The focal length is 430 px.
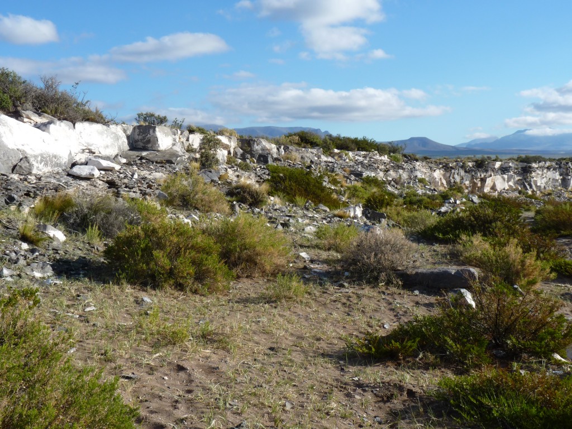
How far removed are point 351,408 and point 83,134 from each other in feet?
38.7

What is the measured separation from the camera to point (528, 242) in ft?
29.2

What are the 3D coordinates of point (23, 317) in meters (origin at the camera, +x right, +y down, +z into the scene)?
(-1.62, 0.63, 2.67)

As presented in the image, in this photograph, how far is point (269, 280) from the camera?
6.57 m

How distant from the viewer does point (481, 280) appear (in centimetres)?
664

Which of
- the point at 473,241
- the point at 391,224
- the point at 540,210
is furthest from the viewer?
the point at 540,210

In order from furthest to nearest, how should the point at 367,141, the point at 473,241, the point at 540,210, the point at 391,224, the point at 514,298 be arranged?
the point at 367,141, the point at 540,210, the point at 391,224, the point at 473,241, the point at 514,298

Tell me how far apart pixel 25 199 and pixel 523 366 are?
821 centimetres

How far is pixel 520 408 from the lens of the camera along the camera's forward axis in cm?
274

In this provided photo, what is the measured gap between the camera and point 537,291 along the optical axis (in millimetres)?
4809

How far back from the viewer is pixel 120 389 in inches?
117

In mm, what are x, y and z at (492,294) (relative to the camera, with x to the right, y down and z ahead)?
(2189, 844, 4605)

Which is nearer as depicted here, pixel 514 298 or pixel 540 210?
pixel 514 298

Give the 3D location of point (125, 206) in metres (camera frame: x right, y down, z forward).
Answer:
(-2.90, -0.14, 7.88)

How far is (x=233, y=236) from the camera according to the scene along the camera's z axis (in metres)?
6.83

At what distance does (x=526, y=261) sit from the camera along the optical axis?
276 inches

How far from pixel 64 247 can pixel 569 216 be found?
12578 mm

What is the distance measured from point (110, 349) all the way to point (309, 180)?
472 inches

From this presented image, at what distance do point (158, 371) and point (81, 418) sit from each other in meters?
1.27

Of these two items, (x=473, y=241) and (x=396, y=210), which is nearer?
(x=473, y=241)

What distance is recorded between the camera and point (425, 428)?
112 inches

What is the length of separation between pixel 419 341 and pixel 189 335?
2.22m
